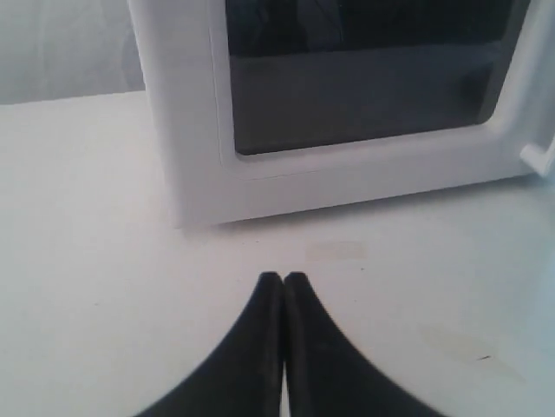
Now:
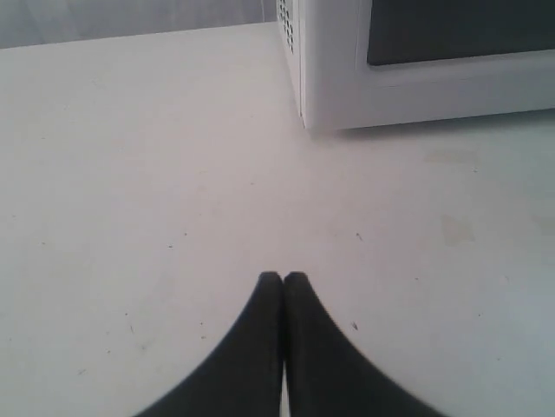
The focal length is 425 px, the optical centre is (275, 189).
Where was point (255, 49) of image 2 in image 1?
[132, 120]
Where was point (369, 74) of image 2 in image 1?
[238, 164]
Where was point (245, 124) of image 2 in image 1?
[104, 217]
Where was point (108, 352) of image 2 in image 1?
out of view
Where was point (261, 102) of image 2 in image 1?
[129, 186]
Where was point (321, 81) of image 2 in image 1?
[180, 175]
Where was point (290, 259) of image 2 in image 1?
out of view
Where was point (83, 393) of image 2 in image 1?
out of view
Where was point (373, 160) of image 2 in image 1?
[252, 259]
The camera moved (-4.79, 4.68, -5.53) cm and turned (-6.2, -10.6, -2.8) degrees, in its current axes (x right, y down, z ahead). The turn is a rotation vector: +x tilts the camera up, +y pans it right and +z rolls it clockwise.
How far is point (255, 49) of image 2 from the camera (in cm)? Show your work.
Match in image 1: (132, 120)
Lens distortion: small
With the camera's turn undone = (132, 120) rotated by (6.2, 10.6, 2.8) degrees = (218, 71)
Disparity in x = 218 − 255 = -37 px
Pixels from centre = 218 − 275 = -57 px
Depth = (focal length × move right − pixels from centre × move ahead) / disparity = (425 × (-4.79) − (-57) × (-5.53)) / (-37) = (-2035.75 − 315.21) / (-37) = -2350.96 / (-37) = 63.5 cm
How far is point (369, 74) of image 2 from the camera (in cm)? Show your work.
Match in image 1: (238, 164)
Lens distortion: small
With the camera's turn undone = (238, 164) rotated by (6.2, 10.6, 2.8) degrees = (319, 117)
Disparity in x = 319 − 369 = -50 px
Pixels from centre = 319 − 275 = 44 px
Depth = (focal length × move right − pixels from centre × move ahead) / disparity = (425 × (-4.79) − 44 × (-5.53)) / (-50) = (-2035.75 − (-243.32)) / (-50) = -1792.43 / (-50) = 35.8 cm
